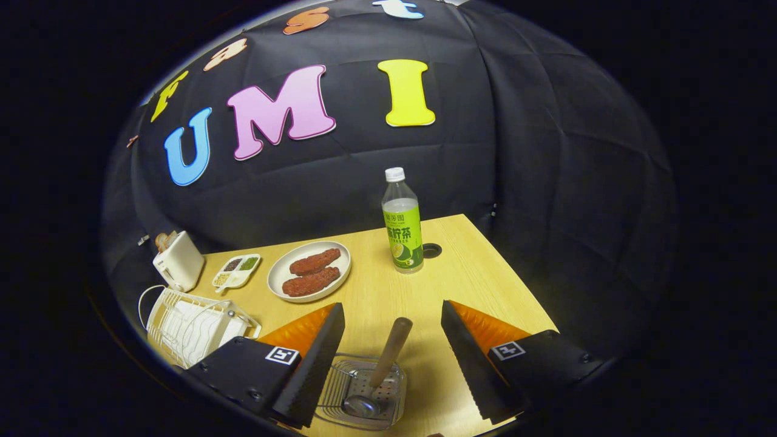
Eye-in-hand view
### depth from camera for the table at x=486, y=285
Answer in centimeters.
30

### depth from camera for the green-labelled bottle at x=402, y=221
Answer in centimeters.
31

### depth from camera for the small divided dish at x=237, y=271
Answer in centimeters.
41

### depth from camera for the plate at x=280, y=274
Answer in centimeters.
40

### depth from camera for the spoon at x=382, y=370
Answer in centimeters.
13

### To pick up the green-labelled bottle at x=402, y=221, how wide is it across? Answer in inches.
2

